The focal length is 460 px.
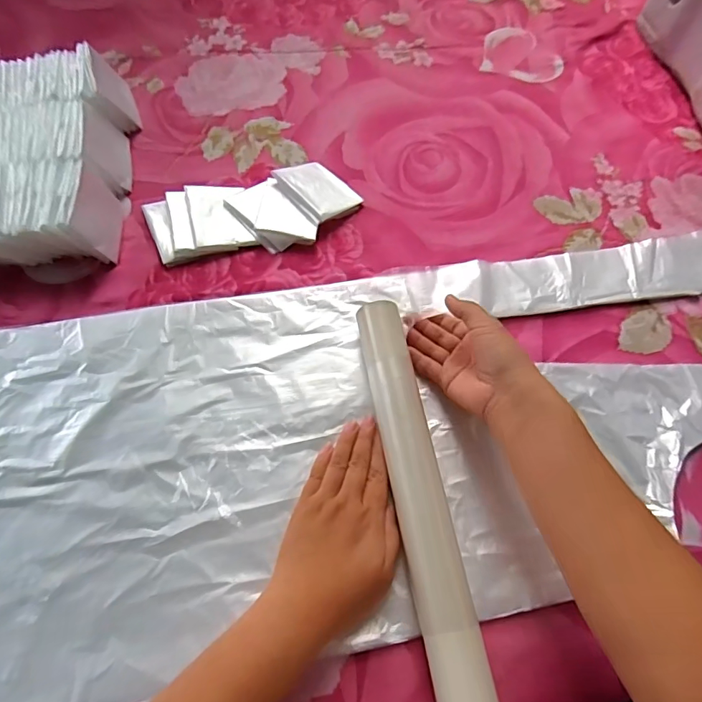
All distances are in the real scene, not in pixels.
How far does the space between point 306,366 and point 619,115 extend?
1.720ft

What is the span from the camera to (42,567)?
338 mm

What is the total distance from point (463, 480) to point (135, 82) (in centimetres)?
60.5

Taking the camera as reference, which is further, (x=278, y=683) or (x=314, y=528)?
(x=314, y=528)

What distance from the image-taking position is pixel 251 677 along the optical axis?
26.7cm

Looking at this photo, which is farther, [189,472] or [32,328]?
[32,328]

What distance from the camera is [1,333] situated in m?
0.423

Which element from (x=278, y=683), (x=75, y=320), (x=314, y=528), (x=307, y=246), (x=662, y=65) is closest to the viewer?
(x=278, y=683)

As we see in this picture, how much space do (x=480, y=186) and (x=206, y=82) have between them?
372 mm

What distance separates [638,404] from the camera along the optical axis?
0.414m

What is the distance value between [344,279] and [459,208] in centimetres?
16.2

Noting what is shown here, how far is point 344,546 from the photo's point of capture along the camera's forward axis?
326mm

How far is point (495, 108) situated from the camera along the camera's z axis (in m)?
0.580

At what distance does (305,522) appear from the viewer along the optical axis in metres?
0.341

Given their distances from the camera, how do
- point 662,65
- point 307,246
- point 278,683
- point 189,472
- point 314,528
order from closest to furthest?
point 278,683 → point 314,528 → point 189,472 → point 307,246 → point 662,65

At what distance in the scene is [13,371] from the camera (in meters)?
0.405

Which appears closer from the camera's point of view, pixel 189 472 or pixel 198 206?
pixel 189 472

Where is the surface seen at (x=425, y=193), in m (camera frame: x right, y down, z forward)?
(0.086, -0.180, 0.526)

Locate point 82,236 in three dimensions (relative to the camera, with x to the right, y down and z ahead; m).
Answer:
(-0.249, -0.107, 0.429)

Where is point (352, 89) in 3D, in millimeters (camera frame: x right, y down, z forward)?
(2, -336, 591)

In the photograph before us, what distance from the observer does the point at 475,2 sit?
2.240ft

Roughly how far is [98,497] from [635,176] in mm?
649

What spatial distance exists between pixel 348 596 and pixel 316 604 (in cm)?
2.3
